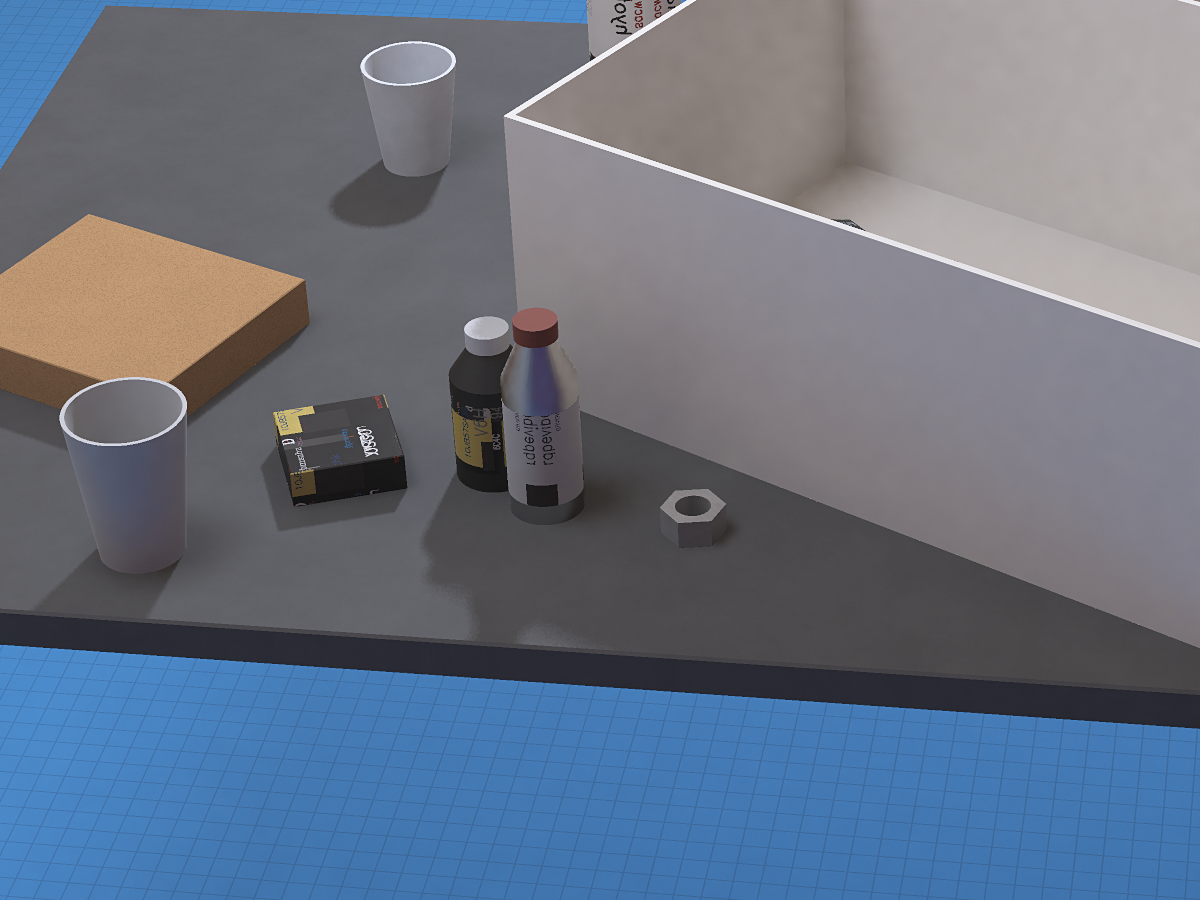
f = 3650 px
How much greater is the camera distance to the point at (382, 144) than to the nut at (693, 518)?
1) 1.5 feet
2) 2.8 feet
1
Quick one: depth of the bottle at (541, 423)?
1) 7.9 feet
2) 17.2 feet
1
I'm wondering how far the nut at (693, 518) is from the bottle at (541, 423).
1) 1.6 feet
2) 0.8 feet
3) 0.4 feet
3
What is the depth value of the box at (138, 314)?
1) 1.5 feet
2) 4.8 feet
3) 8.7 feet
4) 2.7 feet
3
